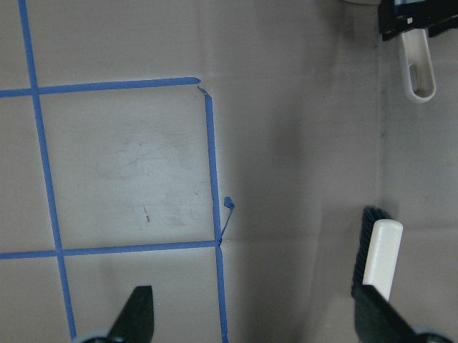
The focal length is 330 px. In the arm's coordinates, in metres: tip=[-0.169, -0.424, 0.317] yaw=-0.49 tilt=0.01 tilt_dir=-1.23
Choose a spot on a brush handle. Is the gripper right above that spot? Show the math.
Brush handle: pixel (387, 232)
Going straight down, the gripper lands at: (238, 184)
Gap right in the picture ~ 0.195 m
Gap up in the picture ~ -0.059 m
Picture right, in the arm's axes = (cos(yaw), sin(yaw)) = (cos(-0.49), sin(-0.49)) = (0.882, -0.471)
Picture up, in the arm's axes = (-sin(yaw), cos(yaw)) = (0.471, 0.882)
Move = gap right * picture right + gap up * picture up = 0.195 * (0.882, -0.471) + (-0.059) * (0.471, 0.882) = (0.144, -0.144) m
Target = tip + move = (-0.169, -0.424) + (0.144, -0.144) = (-0.025, -0.568) m
Length of the move = sqrt(0.144**2 + (-0.144)**2) = 0.204 m
Lined up (within 0.02 m)? 0.204 >= 0.02, so no
